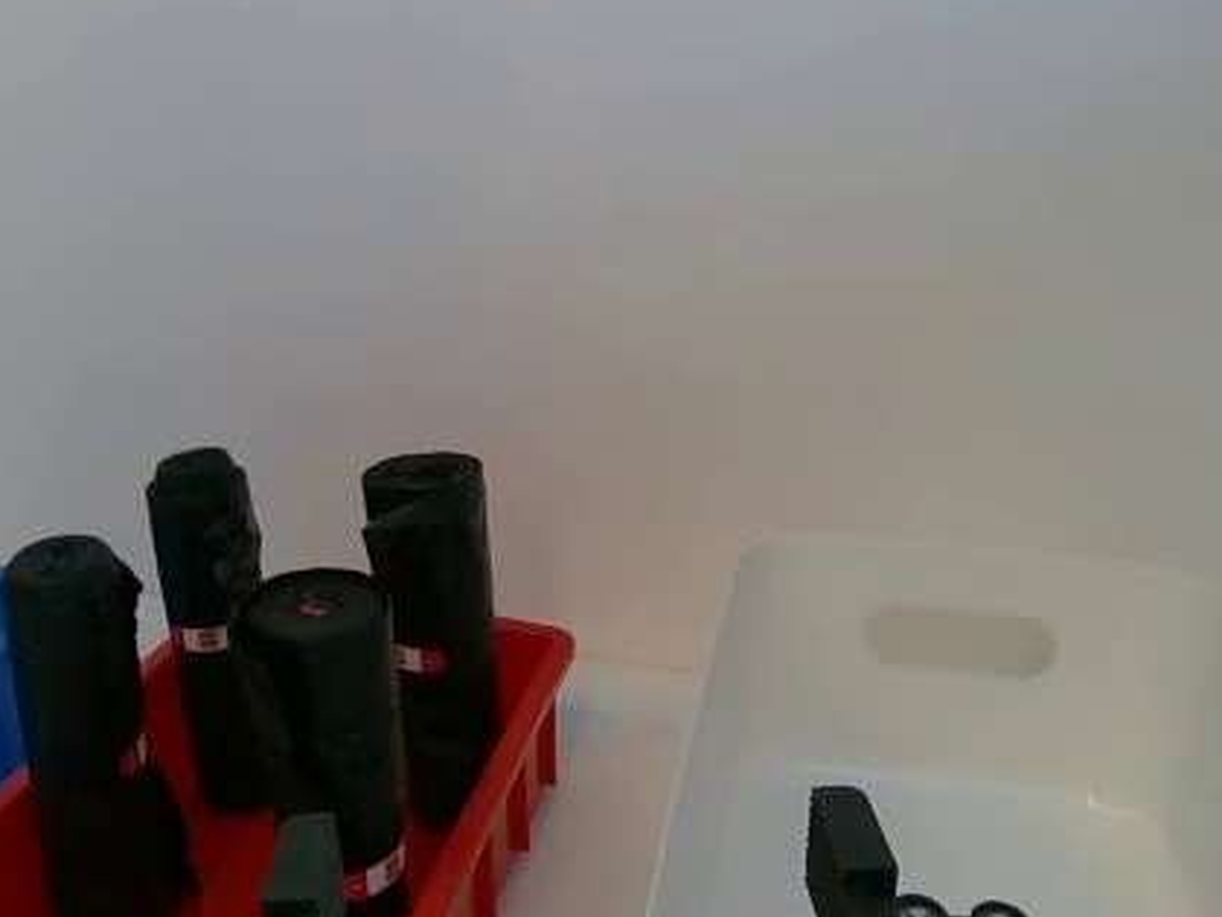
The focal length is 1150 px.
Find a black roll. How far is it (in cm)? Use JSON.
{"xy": [117, 848], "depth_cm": 39.5}
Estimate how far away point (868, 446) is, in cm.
54.3
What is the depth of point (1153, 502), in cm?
51.6
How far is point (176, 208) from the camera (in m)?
0.596
